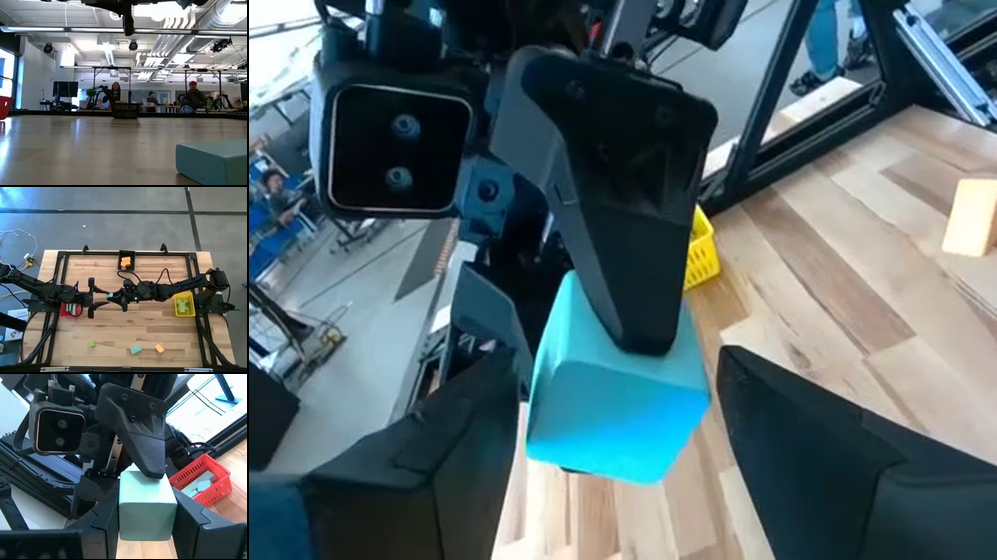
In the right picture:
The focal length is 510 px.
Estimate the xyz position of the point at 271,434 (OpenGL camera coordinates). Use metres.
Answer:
(-2.446, -1.081, -3.282)

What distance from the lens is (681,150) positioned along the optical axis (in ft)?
0.394

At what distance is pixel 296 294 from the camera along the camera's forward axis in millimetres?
5177

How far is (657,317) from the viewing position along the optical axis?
94 millimetres

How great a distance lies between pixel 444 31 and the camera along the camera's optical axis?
0.147 metres

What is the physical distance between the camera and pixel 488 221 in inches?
6.52

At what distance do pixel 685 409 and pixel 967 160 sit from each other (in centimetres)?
53.9

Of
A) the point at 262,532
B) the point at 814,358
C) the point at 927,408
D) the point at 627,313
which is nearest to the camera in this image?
the point at 262,532

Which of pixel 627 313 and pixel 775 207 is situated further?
pixel 775 207

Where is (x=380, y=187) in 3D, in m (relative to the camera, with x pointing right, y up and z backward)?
(-0.073, 0.028, -0.146)

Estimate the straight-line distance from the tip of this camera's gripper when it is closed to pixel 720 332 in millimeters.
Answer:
404

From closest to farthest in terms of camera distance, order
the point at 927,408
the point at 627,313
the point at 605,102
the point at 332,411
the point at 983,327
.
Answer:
the point at 627,313
the point at 605,102
the point at 927,408
the point at 983,327
the point at 332,411

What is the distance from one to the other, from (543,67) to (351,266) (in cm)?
617.3

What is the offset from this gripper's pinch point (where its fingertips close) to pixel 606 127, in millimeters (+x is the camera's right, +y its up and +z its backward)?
(-5, 55, -7)

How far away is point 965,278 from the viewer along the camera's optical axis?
16.11 inches

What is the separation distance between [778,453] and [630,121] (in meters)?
0.078

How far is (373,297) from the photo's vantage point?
4598mm

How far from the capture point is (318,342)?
13.902ft

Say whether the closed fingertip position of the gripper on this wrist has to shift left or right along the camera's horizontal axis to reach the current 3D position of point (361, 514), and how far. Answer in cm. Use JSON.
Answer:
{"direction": "left", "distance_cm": 2.3}

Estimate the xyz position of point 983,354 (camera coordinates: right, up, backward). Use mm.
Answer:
(241, -50, -357)

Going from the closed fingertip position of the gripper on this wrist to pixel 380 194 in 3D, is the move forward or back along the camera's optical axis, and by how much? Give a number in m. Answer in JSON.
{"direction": "forward", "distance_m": 0.037}

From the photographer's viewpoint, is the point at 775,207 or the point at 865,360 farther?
the point at 775,207

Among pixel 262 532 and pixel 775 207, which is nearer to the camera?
pixel 262 532

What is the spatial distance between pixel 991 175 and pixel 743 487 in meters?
0.361

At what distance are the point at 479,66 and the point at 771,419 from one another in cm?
13.2

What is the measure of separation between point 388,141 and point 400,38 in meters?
0.029

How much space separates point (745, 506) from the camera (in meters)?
0.357
